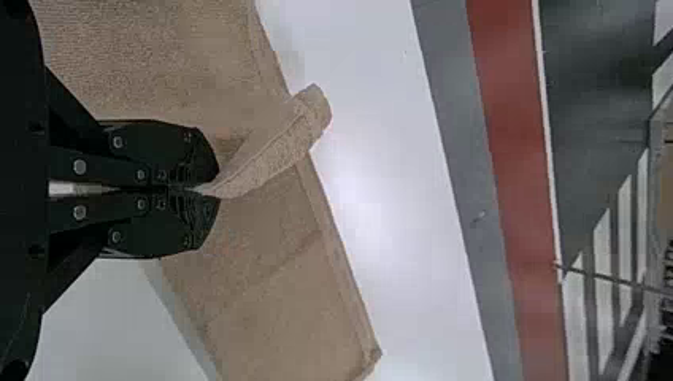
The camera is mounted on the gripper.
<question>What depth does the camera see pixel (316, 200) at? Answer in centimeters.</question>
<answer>36.1 cm</answer>
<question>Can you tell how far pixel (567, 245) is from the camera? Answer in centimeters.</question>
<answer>323.1 cm</answer>
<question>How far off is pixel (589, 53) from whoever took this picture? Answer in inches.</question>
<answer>126.6 in</answer>
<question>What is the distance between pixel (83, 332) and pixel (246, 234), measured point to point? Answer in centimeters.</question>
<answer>13.8 cm</answer>
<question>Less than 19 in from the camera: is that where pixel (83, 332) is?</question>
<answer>Yes</answer>
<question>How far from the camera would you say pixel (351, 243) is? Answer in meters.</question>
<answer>0.412 m</answer>
